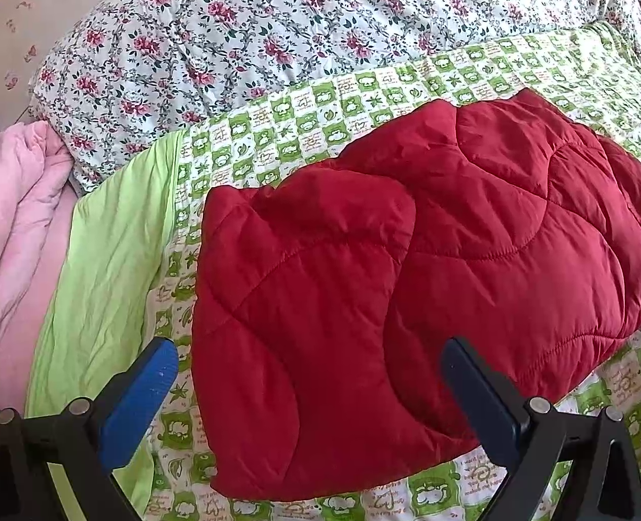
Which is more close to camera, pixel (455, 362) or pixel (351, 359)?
Pixel (455, 362)
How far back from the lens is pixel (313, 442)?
Roughly 17.4 centimetres
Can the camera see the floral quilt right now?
Yep
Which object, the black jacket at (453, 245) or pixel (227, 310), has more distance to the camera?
Not in view
